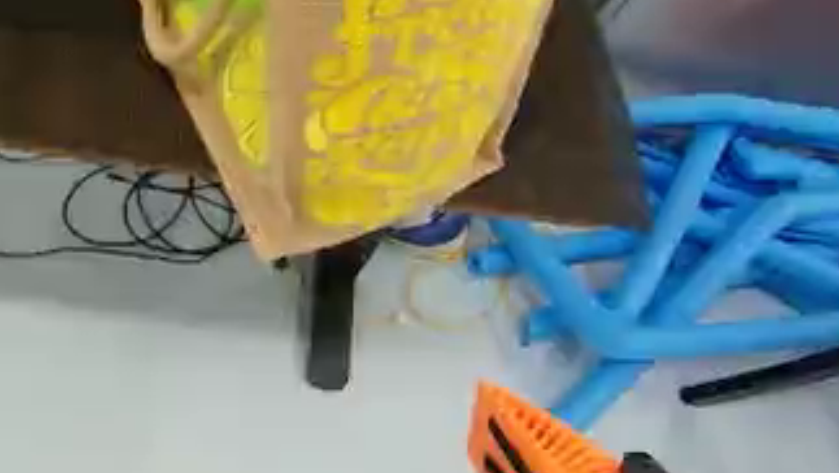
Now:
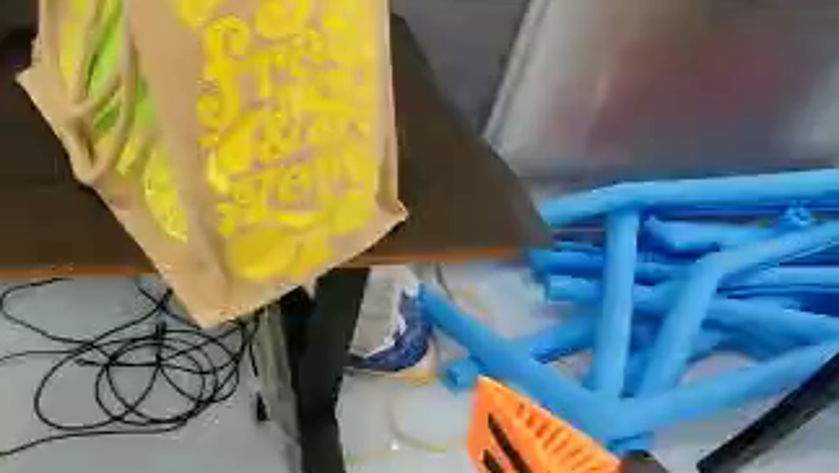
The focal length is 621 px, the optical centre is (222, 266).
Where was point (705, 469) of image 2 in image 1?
[688, 397]
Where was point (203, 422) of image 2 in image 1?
[224, 258]
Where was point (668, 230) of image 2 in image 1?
[754, 153]
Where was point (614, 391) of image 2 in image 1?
[633, 312]
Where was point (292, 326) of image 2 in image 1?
hidden
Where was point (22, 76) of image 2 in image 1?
out of view
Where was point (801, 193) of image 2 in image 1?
out of view
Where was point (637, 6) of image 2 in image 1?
out of view
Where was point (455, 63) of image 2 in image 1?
out of view
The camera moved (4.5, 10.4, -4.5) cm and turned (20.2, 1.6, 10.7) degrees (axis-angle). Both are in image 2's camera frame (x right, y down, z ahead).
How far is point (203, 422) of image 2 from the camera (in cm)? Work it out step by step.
Same point in image 1: (224, 258)
Lens distortion: small
With the camera's turn undone = (224, 258) rotated by (-20.2, -1.6, -10.7) degrees = (226, 486)
Disparity in y = 486 − 422 = 64 px
Pixels from centre = 486 − 266 = 220 px
Depth = (focal length × move down − pixels from centre × move ahead) / disparity = (621 × 10.4 − 220 × (-4.5)) / 64 = (6458.4 − (-990)) / 64 = 7448.4 / 64 = 116.4 cm
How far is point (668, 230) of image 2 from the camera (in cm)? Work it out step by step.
Same point in image 1: (754, 153)
Lens distortion: small
With the camera's turn undone = (754, 153) rotated by (-20.2, -1.6, -10.7) degrees = (702, 282)
Disparity in y = 282 − 230 = 52 px
Pixels from centre = 282 − 266 = 16 px
Depth = (focal length × move down − pixels from centre × move ahead) / disparity = (621 × 10.4 − 16 × (-4.5)) / 52 = (6458.4 − (-72)) / 52 = 6530.4 / 52 = 125.6 cm
